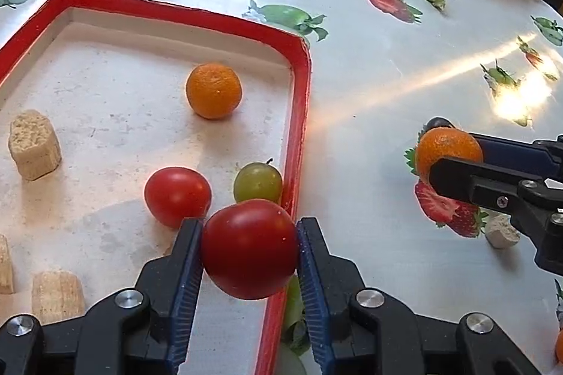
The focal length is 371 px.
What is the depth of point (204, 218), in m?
0.182
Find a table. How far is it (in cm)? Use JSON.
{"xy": [387, 75], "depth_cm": 30.7}
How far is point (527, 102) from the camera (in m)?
0.340
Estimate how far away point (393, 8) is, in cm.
39.4
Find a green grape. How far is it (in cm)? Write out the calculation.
Pixel: (258, 182)
Endpoints: (234, 181), (283, 182)
Apparent size = sqrt((283 - 234)**2 + (182 - 181)**2) = 49 px
Real size ~ 2.6 cm
Depth = focal length * real size / apparent size = 371 * 2.6 / 49 = 19.7 cm
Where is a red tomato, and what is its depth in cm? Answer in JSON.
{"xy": [249, 249], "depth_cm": 10.5}
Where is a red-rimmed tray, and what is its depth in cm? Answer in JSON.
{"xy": [300, 113], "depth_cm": 22.9}
